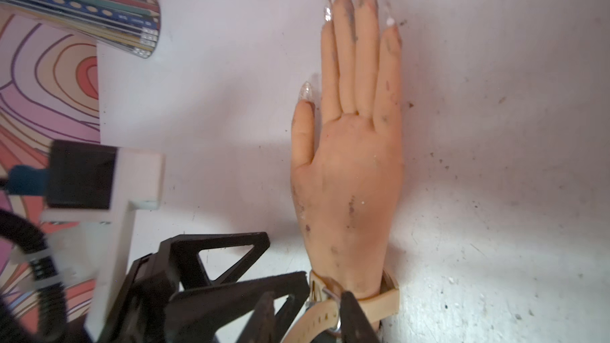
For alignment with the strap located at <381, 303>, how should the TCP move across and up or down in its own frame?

4.1 cm to the right and 3.8 cm down

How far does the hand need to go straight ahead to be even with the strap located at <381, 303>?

Around 2.8 cm

